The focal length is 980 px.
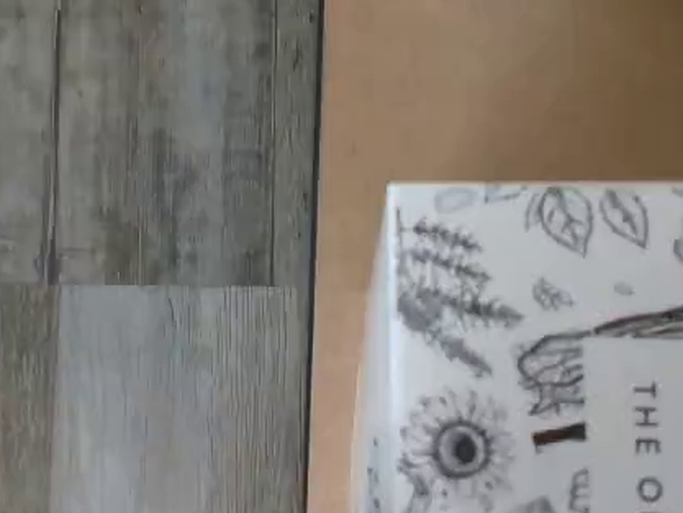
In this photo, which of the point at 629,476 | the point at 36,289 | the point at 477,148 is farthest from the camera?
the point at 36,289

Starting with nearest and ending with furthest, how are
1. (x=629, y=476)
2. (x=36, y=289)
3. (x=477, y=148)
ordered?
(x=629, y=476) < (x=477, y=148) < (x=36, y=289)

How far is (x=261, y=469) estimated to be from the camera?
0.377 meters

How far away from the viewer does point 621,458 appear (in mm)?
128

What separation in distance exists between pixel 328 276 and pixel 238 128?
0.342ft

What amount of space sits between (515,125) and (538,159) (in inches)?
0.53

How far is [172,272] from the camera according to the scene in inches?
15.15

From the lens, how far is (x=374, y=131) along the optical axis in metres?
0.319

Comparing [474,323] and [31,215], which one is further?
[31,215]

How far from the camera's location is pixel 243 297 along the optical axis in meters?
0.385

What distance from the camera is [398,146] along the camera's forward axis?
0.318 meters

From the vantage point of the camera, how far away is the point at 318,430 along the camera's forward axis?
30.9cm

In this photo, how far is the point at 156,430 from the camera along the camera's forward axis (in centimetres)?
37.8

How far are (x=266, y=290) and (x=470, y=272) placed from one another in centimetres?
25.8

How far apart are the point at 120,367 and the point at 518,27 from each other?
0.636 feet

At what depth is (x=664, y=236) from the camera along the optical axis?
0.132 m

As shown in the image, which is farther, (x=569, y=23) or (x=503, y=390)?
(x=569, y=23)

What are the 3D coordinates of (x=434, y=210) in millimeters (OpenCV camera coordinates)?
(13, -6, 133)

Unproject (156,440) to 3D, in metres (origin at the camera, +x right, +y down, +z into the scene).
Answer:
(-0.070, 0.069, 0.377)

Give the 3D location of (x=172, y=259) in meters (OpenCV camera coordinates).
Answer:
(-0.066, 0.001, 0.386)

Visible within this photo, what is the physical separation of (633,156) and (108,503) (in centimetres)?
22.6

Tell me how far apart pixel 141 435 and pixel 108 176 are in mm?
101

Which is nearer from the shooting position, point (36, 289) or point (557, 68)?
point (557, 68)
